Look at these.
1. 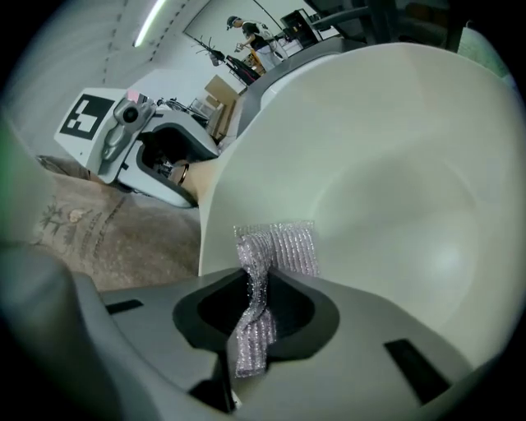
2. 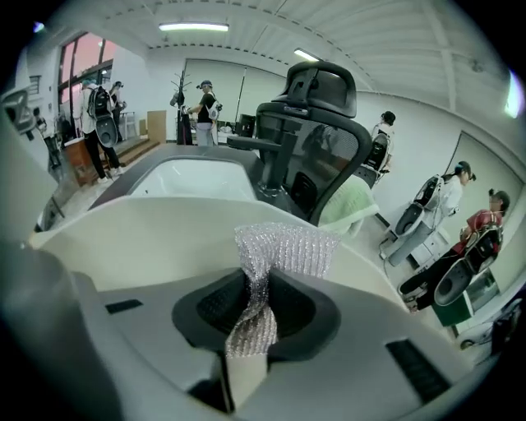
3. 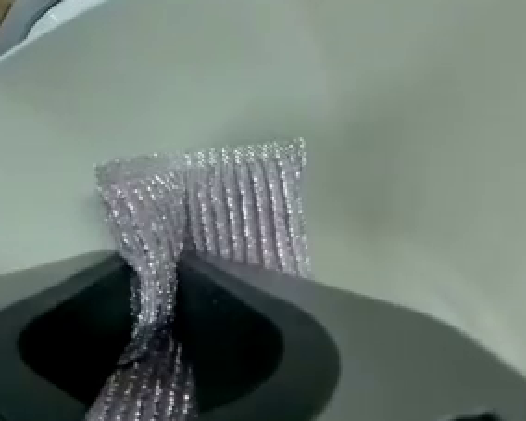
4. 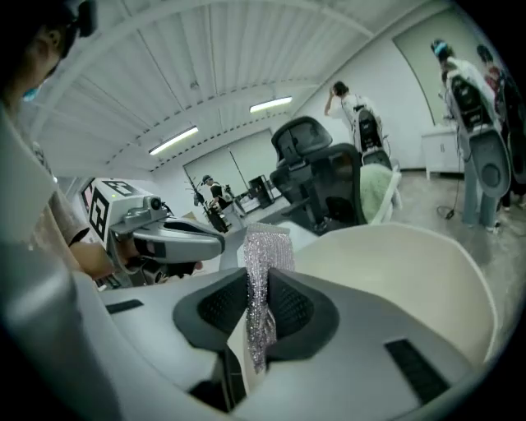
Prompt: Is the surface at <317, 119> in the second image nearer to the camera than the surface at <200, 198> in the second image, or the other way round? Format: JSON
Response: {"estimate": "surface at <200, 198> in the second image"}

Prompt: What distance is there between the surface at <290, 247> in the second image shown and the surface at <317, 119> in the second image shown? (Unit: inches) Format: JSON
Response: {"estimate_in": 16.5}

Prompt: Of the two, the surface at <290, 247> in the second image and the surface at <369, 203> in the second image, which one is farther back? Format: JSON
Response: {"estimate": "surface at <369, 203> in the second image"}

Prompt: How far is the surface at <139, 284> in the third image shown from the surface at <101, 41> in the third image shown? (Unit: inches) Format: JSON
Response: {"estimate_in": 3.6}

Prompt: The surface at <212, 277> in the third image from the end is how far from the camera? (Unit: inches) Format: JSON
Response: {"estimate_in": 3.1}

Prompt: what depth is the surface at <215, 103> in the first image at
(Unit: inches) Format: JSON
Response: {"estimate_in": 120.1}

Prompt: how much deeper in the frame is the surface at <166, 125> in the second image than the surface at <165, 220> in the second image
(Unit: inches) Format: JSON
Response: {"estimate_in": 99.8}

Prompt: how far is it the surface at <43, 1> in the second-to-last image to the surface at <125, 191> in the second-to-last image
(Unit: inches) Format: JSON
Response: {"estimate_in": 19.9}

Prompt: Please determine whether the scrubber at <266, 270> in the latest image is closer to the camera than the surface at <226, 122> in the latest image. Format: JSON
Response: {"estimate": true}

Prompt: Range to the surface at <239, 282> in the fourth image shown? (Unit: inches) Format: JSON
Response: {"estimate_in": 3.4}

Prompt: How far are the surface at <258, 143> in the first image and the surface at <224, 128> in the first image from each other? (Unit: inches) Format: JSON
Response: {"estimate_in": 131.2}

